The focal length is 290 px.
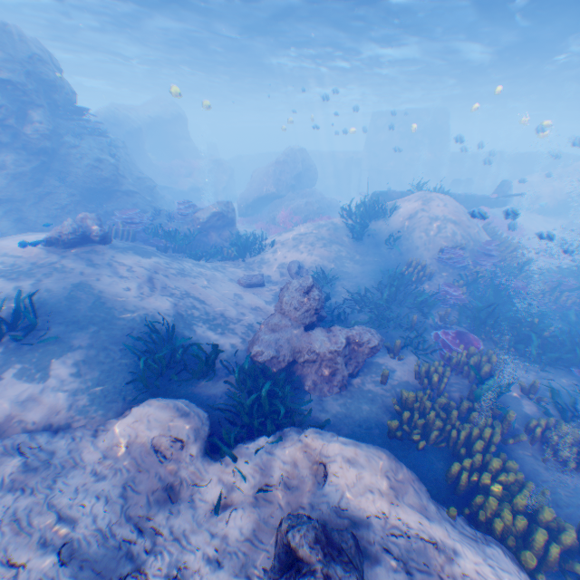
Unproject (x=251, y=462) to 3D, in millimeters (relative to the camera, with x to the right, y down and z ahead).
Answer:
(-654, 2930, 4922)

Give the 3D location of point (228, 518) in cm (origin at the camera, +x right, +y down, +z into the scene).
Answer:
(-91, 340, 431)

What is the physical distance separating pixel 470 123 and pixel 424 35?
174ft

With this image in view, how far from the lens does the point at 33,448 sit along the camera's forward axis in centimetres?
475

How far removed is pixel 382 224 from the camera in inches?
578

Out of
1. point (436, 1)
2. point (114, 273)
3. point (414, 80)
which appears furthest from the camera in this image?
point (414, 80)

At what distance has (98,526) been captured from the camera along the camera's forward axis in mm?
3941

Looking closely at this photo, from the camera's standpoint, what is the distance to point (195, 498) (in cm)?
461

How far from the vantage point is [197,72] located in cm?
3027

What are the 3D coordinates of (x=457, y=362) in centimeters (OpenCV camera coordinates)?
(450, 196, 780)

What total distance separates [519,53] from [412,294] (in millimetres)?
23619

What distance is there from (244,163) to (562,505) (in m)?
44.9

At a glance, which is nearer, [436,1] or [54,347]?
[54,347]

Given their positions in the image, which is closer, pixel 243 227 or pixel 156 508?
pixel 156 508

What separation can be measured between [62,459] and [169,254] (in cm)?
921

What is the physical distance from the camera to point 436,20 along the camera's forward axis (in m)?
16.8

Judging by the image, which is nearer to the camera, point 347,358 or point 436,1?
point 347,358

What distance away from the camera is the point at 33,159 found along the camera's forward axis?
13.0 metres

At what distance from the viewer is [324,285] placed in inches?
481

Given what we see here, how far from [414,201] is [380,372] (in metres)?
10.2

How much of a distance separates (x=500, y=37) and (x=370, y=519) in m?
27.4

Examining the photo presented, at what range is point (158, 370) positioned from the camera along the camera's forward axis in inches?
250

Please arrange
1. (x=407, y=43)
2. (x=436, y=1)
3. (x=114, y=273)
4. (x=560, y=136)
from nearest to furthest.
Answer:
(x=114, y=273) < (x=436, y=1) < (x=407, y=43) < (x=560, y=136)
